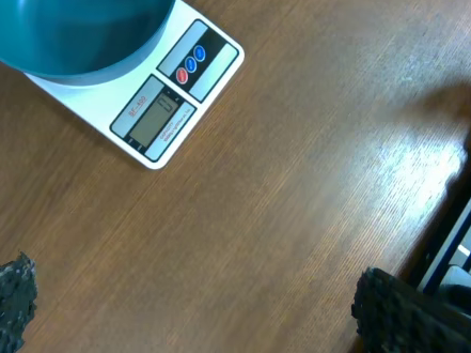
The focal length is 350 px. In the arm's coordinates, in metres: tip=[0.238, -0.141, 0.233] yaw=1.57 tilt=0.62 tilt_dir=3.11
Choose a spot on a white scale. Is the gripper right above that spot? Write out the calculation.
White scale: at (144, 108)
Going straight down, the gripper lands at: (194, 237)
Gap right in the image ≈ -0.049 m
Gap up in the image ≈ 0.121 m
Image right, in the arm's axes = (cos(yaw), sin(yaw)) = (cos(1.57), sin(1.57)) = (0.001, 1.000)
Image up, in the arm's axes = (-sin(yaw), cos(yaw)) = (-1.000, 0.001)
Move = gap right · image right + gap up · image up = -0.049 · (0.001, 1.000) + 0.121 · (-1.000, 0.001) = (-0.121, -0.049) m
New position = tip + move = (0.238, -0.141) + (-0.121, -0.049) = (0.117, -0.190) m
Length of the move = √((-0.121)² + (-0.049)²) = 0.131 m
Lined up (within 0.02 m)? 0.131 ≥ 0.02, so no
